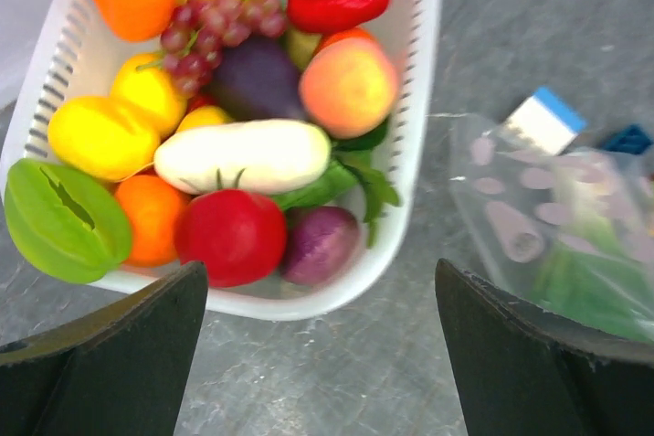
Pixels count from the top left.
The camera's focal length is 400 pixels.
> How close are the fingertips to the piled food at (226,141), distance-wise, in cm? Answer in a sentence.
Distance is 17.1 cm.
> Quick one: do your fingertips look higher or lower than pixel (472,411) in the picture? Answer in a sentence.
The fingertips are higher in the picture.
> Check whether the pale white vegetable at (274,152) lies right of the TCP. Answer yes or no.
No.
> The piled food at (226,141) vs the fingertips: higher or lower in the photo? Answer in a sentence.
The piled food at (226,141) is higher in the photo.
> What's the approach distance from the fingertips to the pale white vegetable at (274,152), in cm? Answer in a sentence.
The pale white vegetable at (274,152) is 13.9 cm ahead.
